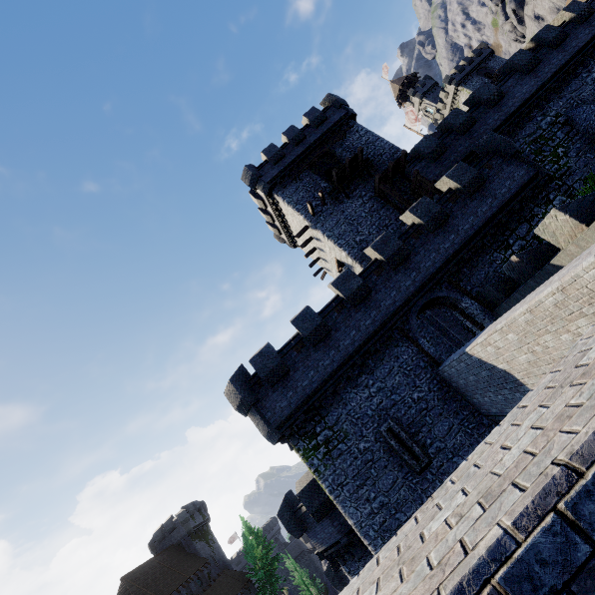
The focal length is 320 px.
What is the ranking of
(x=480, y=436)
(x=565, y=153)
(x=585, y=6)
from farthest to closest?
(x=585, y=6) > (x=565, y=153) > (x=480, y=436)

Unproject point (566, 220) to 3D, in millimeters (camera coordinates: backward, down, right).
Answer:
(-8975, -2215, 7696)

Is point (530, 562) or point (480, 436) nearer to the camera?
point (530, 562)

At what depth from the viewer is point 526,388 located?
8656 mm

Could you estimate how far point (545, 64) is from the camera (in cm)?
2267

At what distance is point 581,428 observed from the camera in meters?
1.13

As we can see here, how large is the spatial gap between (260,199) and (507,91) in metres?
20.7

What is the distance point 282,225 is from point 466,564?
106 feet

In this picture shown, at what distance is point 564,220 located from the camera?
29.6 feet

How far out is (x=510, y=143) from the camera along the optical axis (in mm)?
17548

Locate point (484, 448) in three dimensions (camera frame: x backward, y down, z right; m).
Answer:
(-1.76, 0.83, 1.03)

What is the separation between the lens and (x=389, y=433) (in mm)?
14992

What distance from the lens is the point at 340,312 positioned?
1715 centimetres

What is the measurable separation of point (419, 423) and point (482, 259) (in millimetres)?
9153

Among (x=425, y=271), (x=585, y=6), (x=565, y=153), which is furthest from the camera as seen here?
(x=585, y=6)

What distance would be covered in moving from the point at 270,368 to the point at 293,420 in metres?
2.77

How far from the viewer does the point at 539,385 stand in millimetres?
1840

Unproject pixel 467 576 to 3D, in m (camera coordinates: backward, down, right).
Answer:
(-1.01, 0.87, 0.54)

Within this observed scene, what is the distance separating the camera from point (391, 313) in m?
16.5

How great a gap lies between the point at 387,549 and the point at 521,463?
0.92m

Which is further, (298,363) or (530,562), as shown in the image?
(298,363)

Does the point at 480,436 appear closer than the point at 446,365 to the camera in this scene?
No

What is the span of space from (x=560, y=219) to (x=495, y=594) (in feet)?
36.8
